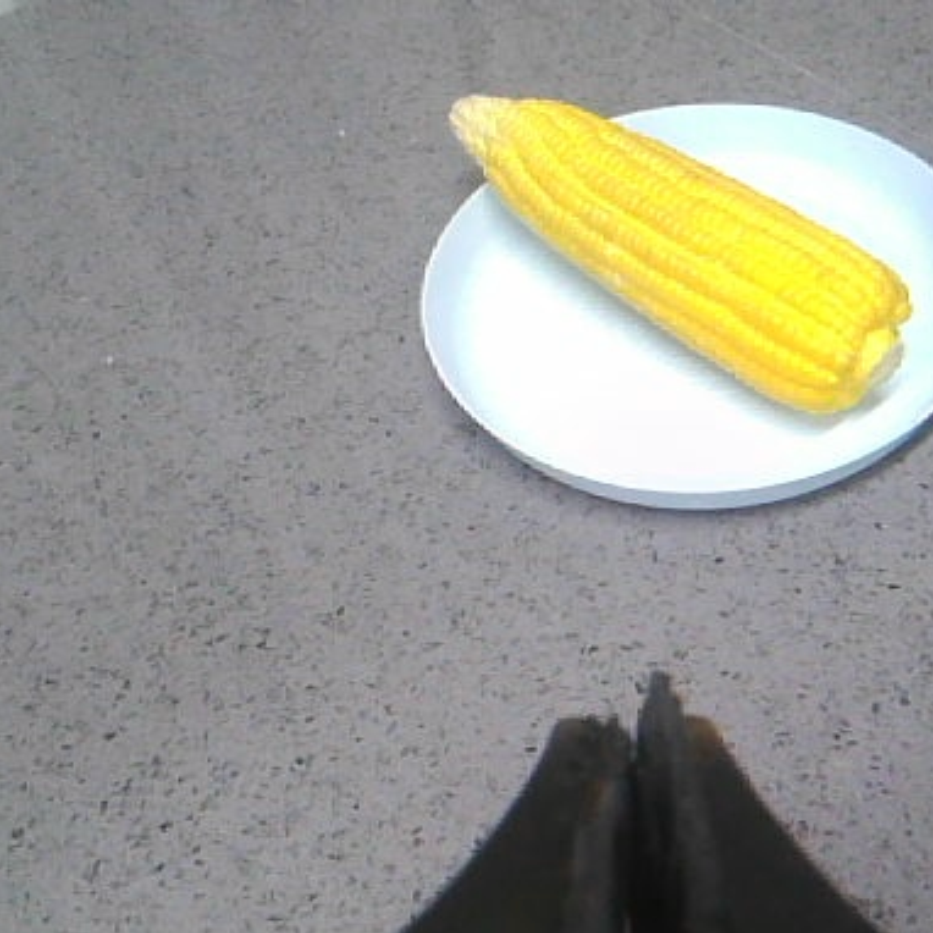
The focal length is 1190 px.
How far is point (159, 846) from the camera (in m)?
0.304
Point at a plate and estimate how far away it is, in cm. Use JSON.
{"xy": [584, 389], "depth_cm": 38.3}
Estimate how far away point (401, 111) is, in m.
0.494
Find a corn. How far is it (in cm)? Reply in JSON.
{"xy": [760, 286], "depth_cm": 34.7}
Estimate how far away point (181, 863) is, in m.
0.300
